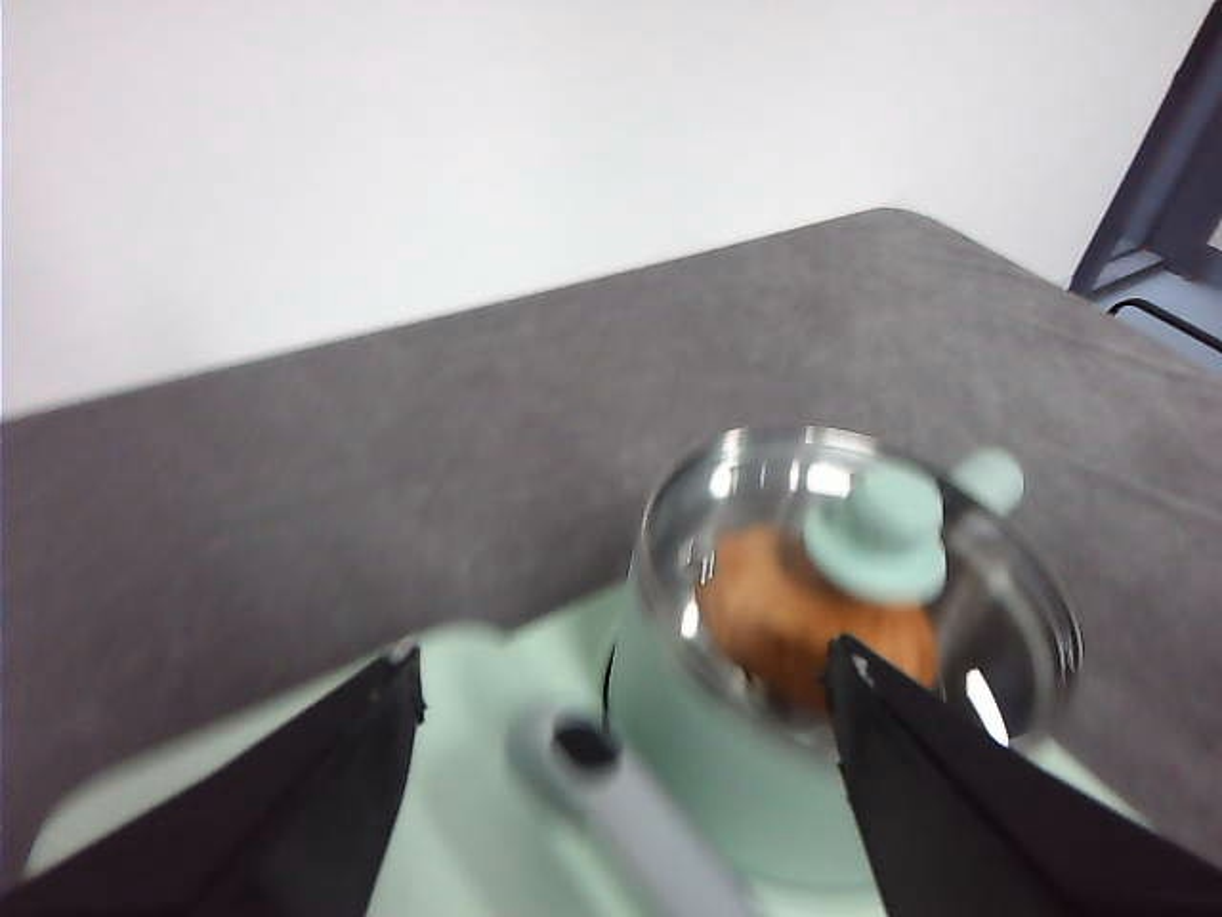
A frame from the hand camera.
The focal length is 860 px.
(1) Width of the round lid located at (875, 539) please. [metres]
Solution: about 0.043 m
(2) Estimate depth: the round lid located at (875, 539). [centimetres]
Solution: about 28.1 cm
